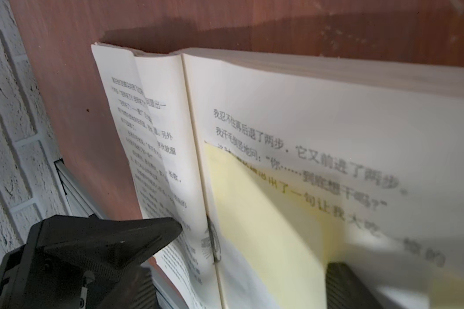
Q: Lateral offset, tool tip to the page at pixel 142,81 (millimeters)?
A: left: 55 millimeters
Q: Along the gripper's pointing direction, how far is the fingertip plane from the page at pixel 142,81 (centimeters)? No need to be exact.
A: 9 centimeters
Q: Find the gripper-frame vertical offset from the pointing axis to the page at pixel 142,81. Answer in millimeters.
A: up: 32 millimeters
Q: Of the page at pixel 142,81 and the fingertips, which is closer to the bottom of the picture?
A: the fingertips
